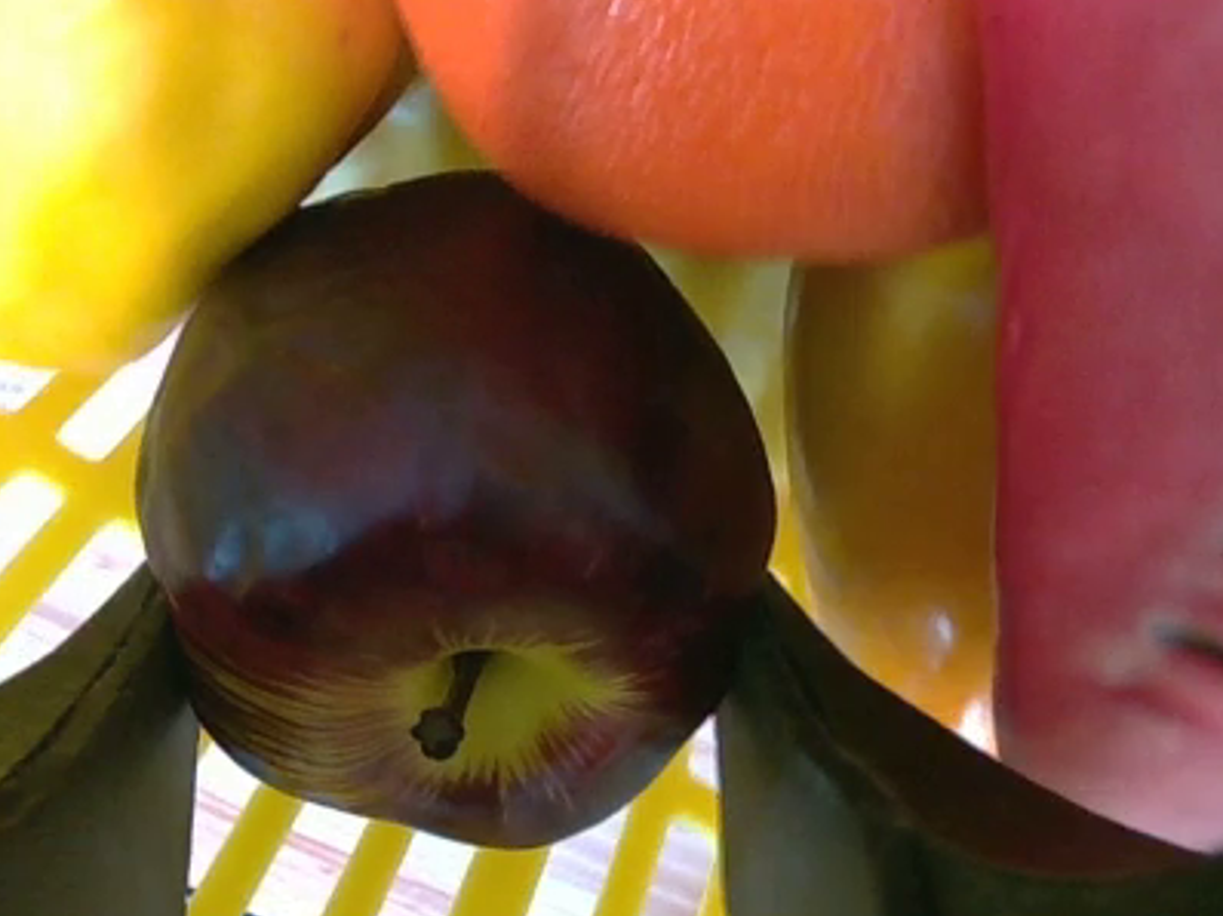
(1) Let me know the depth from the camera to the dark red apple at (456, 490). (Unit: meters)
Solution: 0.103 meters, roughly.
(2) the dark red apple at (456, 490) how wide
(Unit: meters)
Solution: roughly 0.062 meters
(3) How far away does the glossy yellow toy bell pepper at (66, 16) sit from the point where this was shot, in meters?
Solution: About 0.108 meters from the camera.
